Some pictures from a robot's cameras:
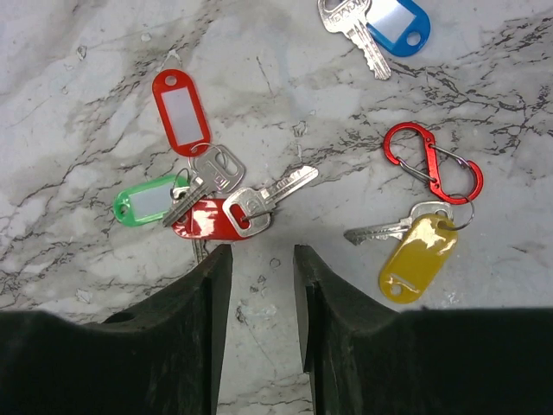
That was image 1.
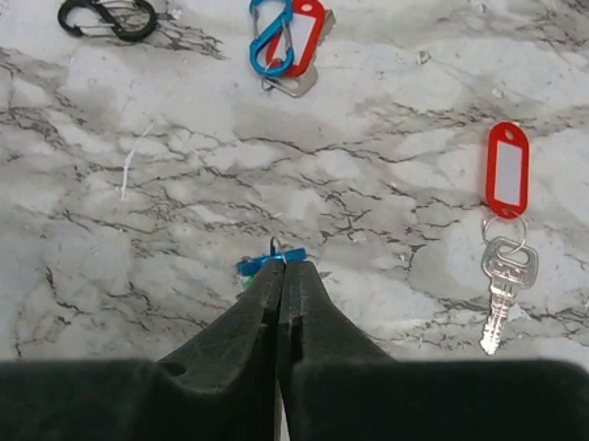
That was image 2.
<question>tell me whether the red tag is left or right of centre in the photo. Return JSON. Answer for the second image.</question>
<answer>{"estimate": "right"}</answer>
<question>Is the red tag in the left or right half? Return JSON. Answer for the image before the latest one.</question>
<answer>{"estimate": "left"}</answer>
